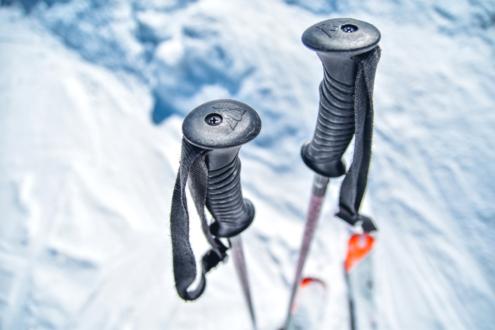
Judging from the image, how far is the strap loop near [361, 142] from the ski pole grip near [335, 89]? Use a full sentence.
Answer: distance from the strap loop near [361, 142] to the ski pole grip near [335, 89] is roughly 5.5 cm
